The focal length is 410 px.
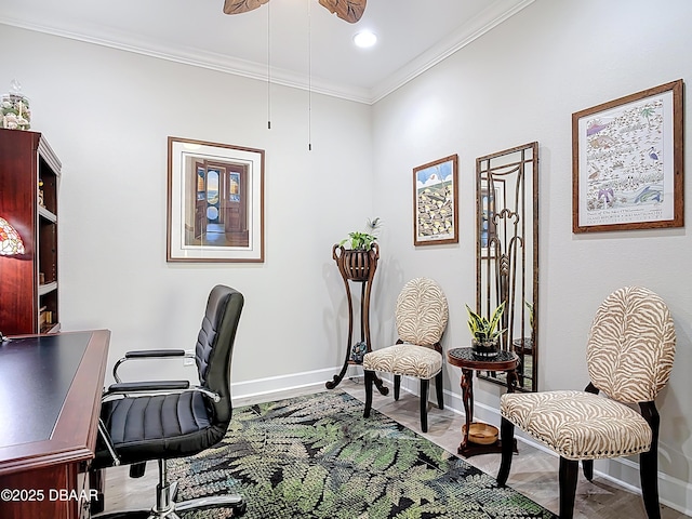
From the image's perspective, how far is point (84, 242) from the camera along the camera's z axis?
121 inches

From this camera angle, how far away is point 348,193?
166 inches

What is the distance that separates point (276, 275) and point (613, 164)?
274 centimetres

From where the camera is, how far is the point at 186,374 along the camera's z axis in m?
3.41

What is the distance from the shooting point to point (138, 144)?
325 cm

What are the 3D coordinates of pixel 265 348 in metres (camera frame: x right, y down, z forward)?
(-0.74, 0.82, 3.75)

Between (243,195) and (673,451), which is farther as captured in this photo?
(243,195)

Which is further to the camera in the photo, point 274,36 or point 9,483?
point 274,36

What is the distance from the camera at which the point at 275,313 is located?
3.81m

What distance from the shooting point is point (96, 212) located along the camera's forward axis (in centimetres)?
311

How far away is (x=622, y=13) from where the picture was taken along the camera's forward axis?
216 centimetres

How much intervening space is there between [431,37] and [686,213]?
2.24 meters

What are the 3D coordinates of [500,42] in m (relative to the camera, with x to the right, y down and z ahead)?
(1.09, -1.54, 2.87)

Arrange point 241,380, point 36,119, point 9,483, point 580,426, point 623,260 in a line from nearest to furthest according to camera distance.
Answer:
point 9,483, point 580,426, point 623,260, point 36,119, point 241,380

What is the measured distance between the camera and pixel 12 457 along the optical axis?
881mm

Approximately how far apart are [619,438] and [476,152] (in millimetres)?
2091

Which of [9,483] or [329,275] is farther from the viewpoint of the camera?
[329,275]

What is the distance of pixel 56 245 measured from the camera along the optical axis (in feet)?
9.68

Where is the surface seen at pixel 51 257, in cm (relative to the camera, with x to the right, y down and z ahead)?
(-210, -1, 289)

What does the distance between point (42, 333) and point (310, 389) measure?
7.17ft

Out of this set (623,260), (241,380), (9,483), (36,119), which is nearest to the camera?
(9,483)

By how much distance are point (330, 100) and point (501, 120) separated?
186cm

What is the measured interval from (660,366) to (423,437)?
4.92 ft
